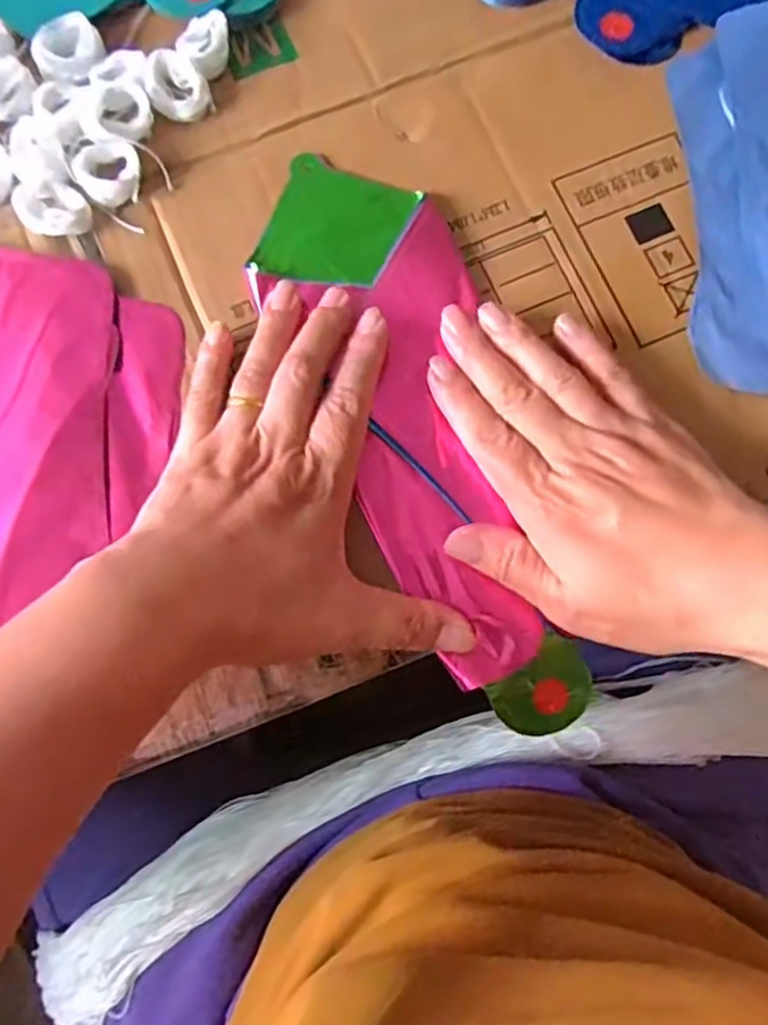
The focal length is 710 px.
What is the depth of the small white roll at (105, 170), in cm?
32.3
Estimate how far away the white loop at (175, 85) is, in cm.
33.2
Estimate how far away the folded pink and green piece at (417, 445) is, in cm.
30.5
